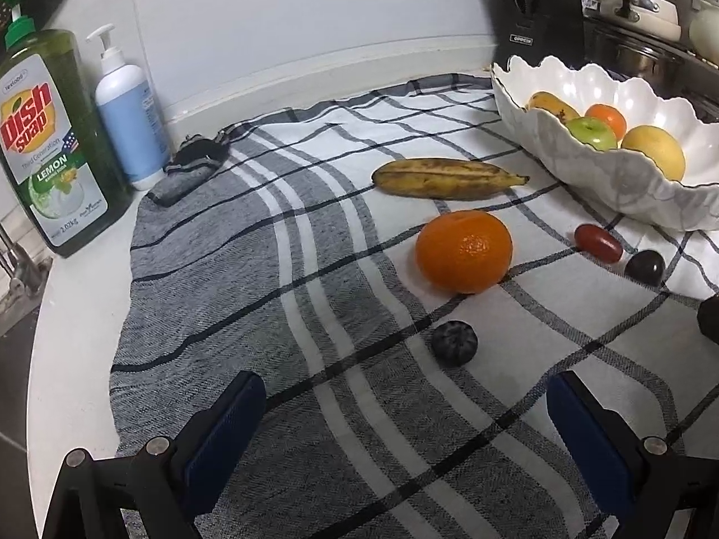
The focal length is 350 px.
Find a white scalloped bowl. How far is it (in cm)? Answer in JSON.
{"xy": [638, 187], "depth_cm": 16.6}
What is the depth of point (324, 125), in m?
0.321
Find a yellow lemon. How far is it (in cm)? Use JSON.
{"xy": [654, 141], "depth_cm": 20.1}
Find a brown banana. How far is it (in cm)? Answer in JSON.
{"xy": [411, 177], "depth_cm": 22.3}
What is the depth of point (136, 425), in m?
0.121
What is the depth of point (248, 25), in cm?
29.0
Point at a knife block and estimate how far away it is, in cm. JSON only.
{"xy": [554, 30], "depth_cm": 38.9}
